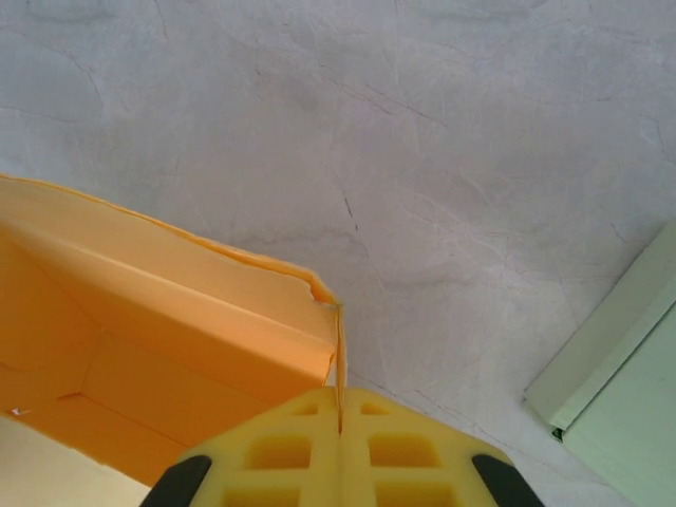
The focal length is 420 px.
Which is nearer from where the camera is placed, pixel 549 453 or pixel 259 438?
pixel 259 438

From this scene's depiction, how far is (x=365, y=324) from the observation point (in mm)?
201

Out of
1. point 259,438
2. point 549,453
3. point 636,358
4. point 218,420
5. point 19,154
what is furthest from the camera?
point 19,154

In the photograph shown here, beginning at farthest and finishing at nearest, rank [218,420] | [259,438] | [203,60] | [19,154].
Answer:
[19,154]
[203,60]
[218,420]
[259,438]

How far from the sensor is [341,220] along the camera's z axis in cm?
20.8

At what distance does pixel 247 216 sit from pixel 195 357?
75mm

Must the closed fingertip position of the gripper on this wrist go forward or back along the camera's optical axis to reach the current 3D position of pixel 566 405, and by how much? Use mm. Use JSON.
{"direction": "forward", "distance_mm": 51}

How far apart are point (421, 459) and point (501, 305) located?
0.134m

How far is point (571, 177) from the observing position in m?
0.188

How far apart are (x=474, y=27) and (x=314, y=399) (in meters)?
0.199

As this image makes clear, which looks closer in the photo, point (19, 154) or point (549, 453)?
point (549, 453)

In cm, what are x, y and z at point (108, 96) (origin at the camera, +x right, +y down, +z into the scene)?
(-13.3, -9.4, 24.3)

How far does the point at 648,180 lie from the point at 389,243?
117 mm

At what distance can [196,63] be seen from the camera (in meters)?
0.233

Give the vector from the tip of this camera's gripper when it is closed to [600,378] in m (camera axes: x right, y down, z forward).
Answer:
(0.090, 0.007, 0.049)

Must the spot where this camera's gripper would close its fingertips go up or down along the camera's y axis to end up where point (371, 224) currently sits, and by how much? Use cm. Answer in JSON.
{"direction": "up", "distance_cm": 5.0}

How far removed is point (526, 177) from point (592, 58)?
6.3cm

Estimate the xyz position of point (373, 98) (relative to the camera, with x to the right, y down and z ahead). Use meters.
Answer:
(0.020, -0.079, 0.210)

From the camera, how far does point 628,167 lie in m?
0.183

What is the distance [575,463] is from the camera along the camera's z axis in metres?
0.178

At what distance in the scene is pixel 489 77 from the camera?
19.9 cm

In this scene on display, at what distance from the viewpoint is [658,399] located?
0.137m

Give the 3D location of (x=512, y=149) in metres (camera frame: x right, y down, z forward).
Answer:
(0.084, -0.050, 0.194)

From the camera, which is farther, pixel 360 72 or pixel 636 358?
pixel 360 72

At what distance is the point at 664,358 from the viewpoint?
0.138m

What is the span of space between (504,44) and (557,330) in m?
0.137

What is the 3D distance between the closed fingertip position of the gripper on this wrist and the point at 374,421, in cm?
2.0
